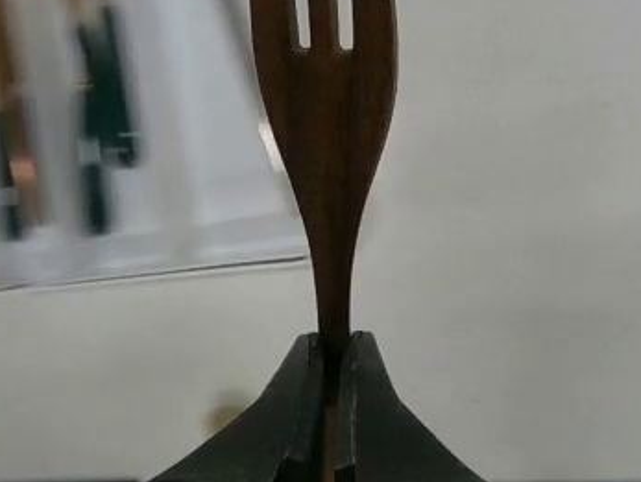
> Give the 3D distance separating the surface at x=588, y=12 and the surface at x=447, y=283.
approx 5.1 in
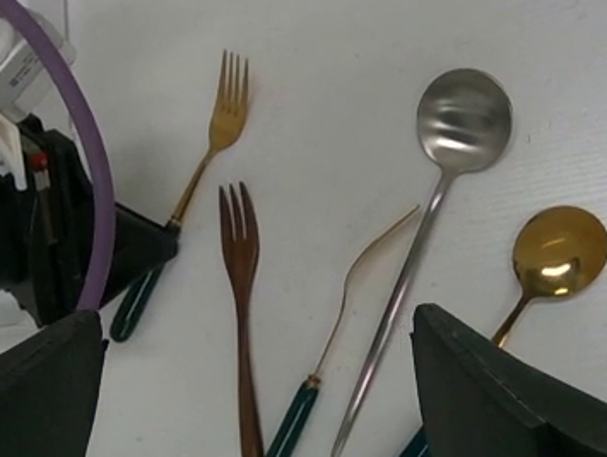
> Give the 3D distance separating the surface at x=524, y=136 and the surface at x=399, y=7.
approx 4.0 in
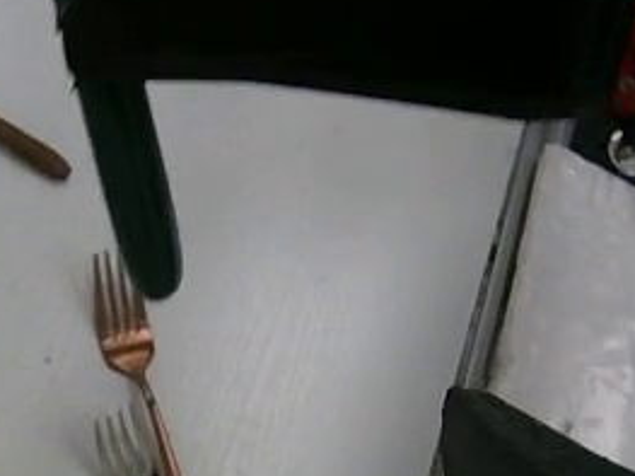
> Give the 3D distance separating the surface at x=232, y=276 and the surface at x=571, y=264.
approx 8.7 in
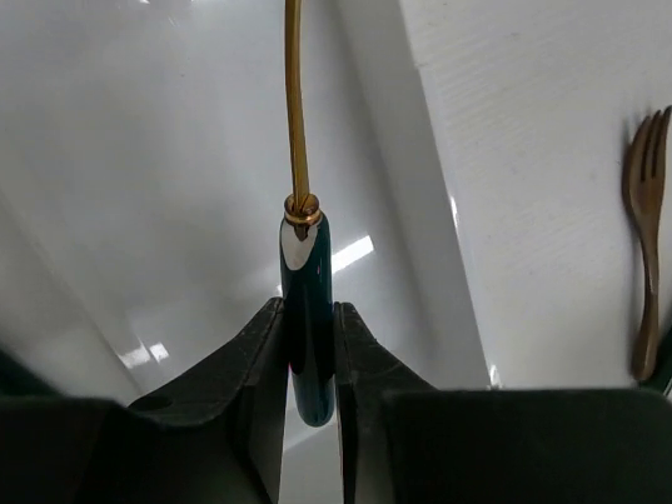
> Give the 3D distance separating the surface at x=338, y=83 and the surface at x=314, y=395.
approx 3.8 in
